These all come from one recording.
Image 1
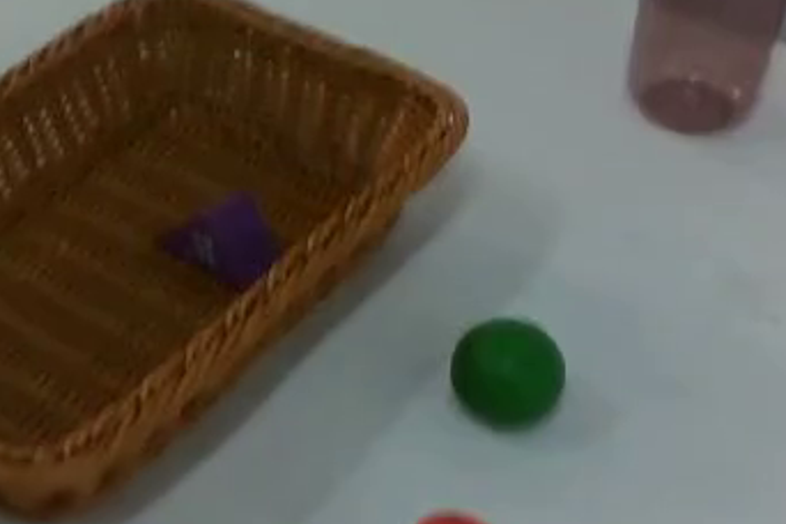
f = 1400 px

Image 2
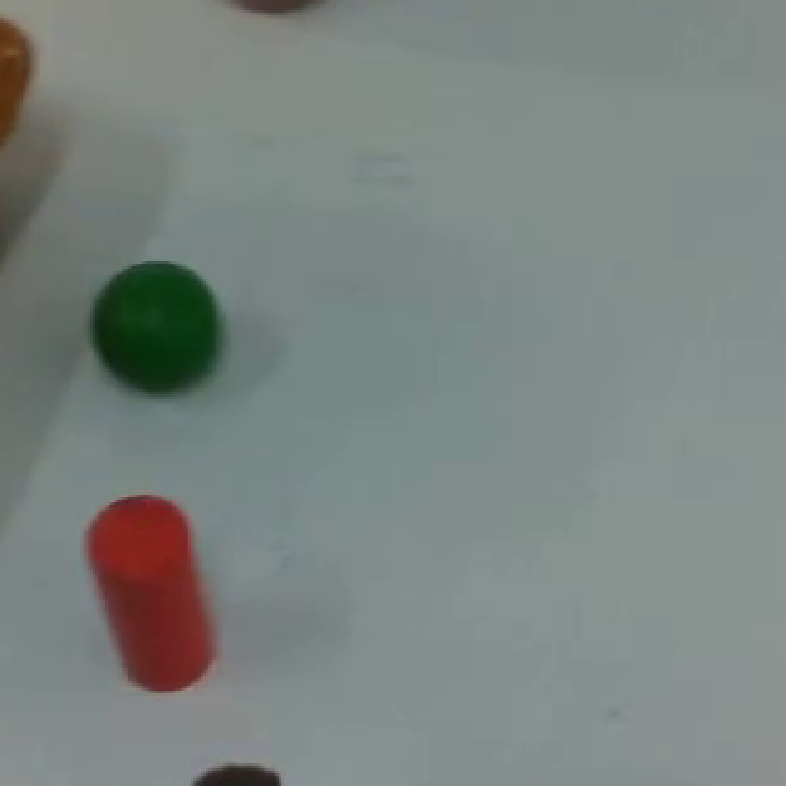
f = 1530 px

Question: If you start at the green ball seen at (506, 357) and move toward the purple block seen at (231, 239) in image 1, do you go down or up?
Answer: up

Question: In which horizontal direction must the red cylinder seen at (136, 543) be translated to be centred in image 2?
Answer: right

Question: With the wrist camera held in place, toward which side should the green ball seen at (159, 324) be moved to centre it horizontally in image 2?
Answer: right

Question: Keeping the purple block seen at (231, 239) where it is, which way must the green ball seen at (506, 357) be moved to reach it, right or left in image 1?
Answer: left

